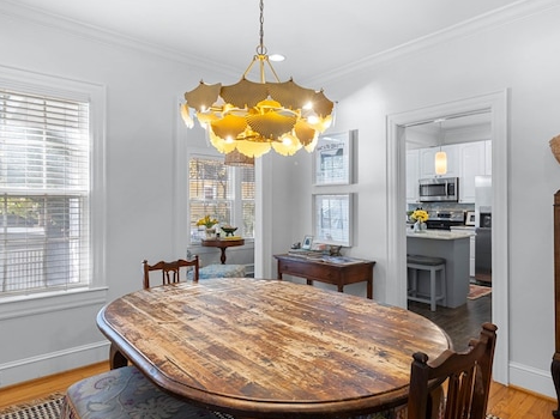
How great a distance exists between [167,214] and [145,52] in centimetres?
142

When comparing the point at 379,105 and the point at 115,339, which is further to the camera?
the point at 379,105

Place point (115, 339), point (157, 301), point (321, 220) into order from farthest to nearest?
point (321, 220) > point (157, 301) > point (115, 339)

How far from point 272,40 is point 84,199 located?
2.01 meters

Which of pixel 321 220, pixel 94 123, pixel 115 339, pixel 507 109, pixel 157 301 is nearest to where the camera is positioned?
pixel 115 339

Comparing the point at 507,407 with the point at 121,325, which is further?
the point at 507,407

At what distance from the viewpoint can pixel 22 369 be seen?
298 cm

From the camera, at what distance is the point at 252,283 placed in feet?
8.85

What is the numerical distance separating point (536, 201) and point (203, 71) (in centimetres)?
306

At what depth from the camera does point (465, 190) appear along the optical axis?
6818 mm

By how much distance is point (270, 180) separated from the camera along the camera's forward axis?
442cm

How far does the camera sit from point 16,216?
9.79 ft

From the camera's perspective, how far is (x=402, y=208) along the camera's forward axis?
142 inches

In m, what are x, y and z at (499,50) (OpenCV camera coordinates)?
(1.60, -1.15, 2.83)

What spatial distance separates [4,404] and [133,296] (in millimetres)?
1280

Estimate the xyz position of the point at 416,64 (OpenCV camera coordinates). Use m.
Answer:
(1.17, -1.24, 3.36)

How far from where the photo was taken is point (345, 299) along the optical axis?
87.9 inches

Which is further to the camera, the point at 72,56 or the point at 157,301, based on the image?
the point at 72,56

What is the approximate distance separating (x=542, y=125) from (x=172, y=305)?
2609 mm

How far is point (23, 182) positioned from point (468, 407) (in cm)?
314

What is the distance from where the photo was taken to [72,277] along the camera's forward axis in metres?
3.24

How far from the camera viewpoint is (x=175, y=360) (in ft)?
4.62

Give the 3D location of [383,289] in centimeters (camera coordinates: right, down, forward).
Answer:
(97, 74, 368)
